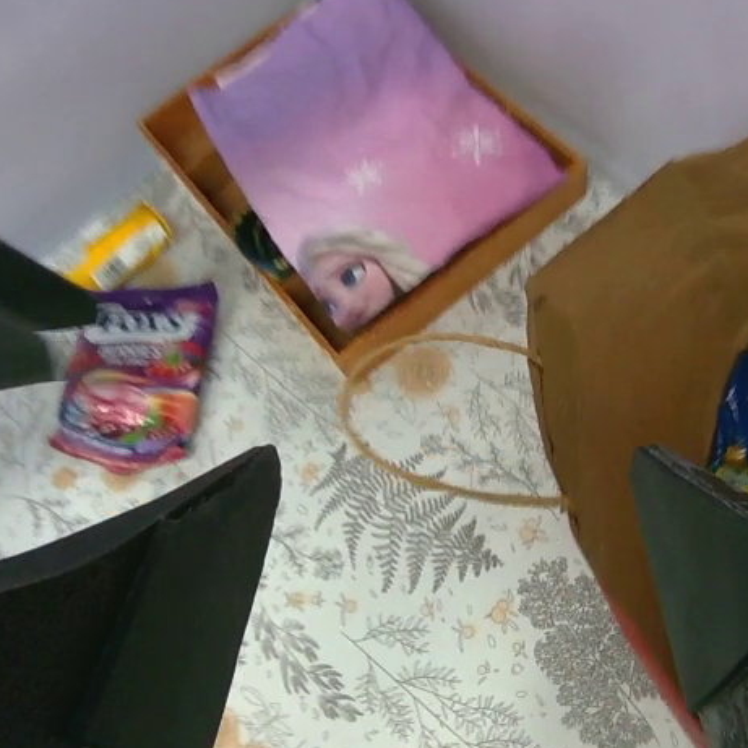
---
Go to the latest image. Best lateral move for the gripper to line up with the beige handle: right.
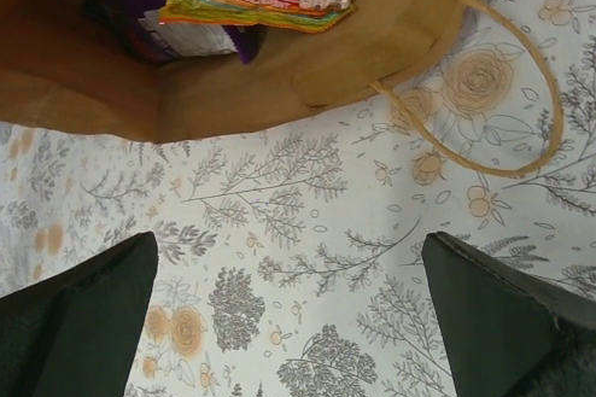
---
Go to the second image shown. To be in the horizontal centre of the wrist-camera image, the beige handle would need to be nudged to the left.
